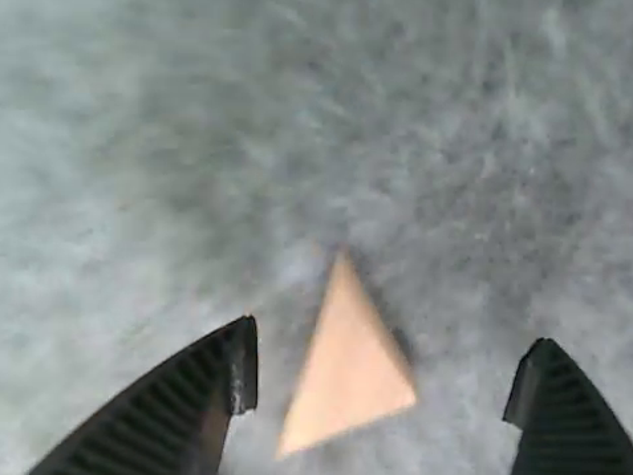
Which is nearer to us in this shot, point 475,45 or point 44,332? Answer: point 475,45
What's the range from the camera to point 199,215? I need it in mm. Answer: 124
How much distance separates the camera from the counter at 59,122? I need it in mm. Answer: 123
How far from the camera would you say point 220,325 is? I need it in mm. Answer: 130
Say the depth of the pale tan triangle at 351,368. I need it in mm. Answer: 125
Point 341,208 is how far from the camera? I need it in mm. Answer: 119
